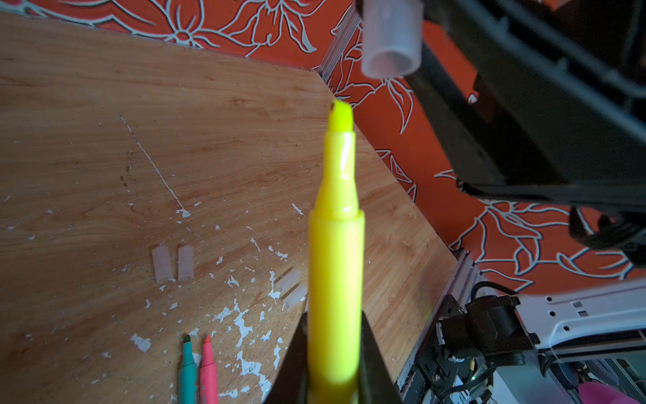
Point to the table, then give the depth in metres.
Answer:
[104, 122], 0.314 metres

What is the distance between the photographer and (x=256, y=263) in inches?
12.74

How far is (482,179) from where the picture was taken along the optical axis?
9.1 centimetres

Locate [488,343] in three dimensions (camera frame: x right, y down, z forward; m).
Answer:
(0.241, 0.210, 0.342)

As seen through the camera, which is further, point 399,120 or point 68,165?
point 399,120

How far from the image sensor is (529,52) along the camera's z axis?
1.98 inches

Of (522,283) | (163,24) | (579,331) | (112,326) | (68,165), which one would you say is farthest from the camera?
(522,283)

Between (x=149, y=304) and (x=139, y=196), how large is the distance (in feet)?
0.423

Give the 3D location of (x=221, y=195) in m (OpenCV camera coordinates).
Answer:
(-0.166, 0.001, 0.350)

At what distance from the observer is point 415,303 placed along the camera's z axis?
0.445m

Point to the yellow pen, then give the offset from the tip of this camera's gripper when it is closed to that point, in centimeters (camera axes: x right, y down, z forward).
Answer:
[335,245], offset (0.3, -3.9, -4.0)

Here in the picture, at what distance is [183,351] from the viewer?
0.766 ft

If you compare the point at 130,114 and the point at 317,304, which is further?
the point at 130,114

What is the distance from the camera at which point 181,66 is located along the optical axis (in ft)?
1.482

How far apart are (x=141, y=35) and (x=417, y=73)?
61.9 cm

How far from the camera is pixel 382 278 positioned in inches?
17.15

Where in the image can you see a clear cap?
(389,38)

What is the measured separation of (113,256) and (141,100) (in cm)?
24.6

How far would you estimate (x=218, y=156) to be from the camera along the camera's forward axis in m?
0.384

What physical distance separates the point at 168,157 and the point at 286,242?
0.697 feet
